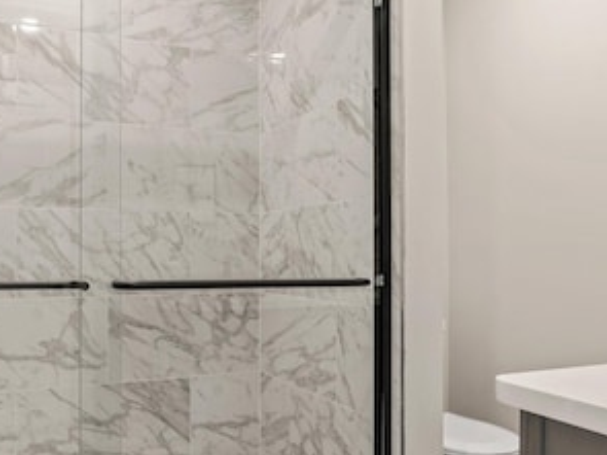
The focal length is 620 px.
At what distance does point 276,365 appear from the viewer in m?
2.16

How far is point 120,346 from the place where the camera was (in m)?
1.97

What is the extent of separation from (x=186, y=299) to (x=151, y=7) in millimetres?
1006

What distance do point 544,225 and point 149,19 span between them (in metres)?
1.74

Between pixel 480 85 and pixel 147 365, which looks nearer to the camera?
pixel 147 365

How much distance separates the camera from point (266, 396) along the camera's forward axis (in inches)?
87.0

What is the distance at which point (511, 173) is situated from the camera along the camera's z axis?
2.81 metres

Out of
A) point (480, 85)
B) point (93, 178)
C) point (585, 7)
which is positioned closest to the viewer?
point (93, 178)

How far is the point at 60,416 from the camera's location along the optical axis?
2.02 metres

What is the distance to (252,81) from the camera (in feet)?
7.28

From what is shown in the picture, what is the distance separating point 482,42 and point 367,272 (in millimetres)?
1654

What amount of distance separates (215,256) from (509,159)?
1430 mm

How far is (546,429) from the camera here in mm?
1027

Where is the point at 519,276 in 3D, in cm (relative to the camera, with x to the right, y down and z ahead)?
(90, 22, 275)

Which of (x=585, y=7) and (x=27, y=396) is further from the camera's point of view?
(x=585, y=7)

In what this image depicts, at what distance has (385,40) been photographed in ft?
5.88

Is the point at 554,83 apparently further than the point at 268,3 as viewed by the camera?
Yes

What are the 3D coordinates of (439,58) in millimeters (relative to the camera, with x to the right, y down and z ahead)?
(362, -460, 1794)

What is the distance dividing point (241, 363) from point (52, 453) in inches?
28.2

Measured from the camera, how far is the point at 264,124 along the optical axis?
2.20 m

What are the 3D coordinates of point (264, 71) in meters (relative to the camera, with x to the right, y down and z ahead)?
(-0.15, -0.54, 2.21)

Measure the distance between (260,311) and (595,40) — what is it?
160cm

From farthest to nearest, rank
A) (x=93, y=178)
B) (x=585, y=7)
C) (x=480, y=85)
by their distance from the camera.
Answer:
(x=480, y=85)
(x=585, y=7)
(x=93, y=178)
